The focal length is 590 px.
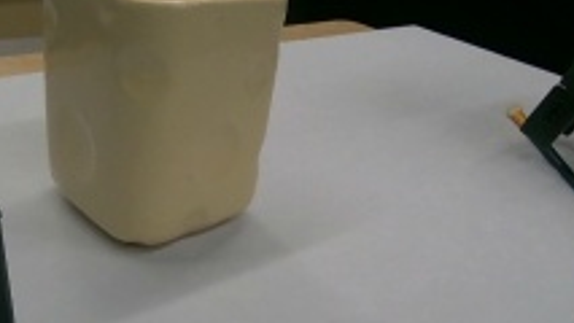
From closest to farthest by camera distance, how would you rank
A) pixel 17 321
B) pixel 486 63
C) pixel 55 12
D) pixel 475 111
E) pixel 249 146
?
pixel 17 321 < pixel 55 12 < pixel 249 146 < pixel 475 111 < pixel 486 63

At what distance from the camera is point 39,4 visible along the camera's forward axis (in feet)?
5.28

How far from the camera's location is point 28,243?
0.25 metres

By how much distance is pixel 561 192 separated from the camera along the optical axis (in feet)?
1.28

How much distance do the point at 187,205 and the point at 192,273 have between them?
1.18 inches

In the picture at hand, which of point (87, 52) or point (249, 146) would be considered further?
point (249, 146)

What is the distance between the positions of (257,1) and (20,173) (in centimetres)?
16.3

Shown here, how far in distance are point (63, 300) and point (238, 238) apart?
0.09 meters

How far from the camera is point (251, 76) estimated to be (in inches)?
9.87

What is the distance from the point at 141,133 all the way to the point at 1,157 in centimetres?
13.4

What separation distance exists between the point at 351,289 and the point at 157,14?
0.468ft

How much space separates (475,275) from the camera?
0.29m

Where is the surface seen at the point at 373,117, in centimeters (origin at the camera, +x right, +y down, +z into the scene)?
(6.5, -3.3, 46.1)

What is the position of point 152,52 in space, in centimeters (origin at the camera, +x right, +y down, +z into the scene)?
(-4.9, -4.0, 21.4)

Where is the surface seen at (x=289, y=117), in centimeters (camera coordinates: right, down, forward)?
(0.1, -3.2, 43.6)

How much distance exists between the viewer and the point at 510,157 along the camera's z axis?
1.406 ft

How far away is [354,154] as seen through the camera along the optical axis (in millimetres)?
394

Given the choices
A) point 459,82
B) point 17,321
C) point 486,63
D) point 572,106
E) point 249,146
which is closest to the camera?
point 17,321

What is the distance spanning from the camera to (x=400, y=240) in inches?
12.06

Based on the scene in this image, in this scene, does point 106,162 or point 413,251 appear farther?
point 413,251

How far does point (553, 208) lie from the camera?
0.37m

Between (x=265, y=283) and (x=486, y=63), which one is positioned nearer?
(x=265, y=283)

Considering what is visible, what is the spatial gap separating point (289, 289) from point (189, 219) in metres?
0.06
